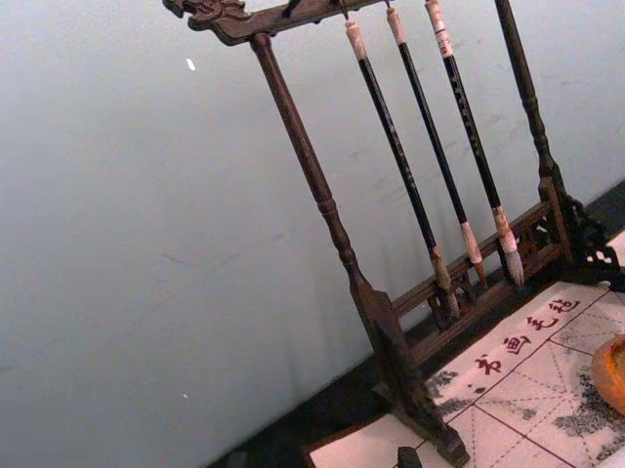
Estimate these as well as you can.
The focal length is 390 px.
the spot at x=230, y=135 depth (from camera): 35.3 cm
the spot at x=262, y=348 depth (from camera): 39.6 cm
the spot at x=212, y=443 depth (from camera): 39.3 cm
